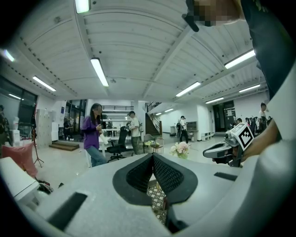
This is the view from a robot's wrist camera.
(1) Between pixel (128, 60) and pixel (196, 93), what's closest to the camera?
Solution: Pixel (128, 60).
(2) what's the real distance pixel (196, 93) to pixel (117, 90)
Report lengths in m.
Solution: Roughly 4.26 m.
(3) distance camera pixel (158, 108)
Report lengths in m.
Solution: Roughly 5.46 m.
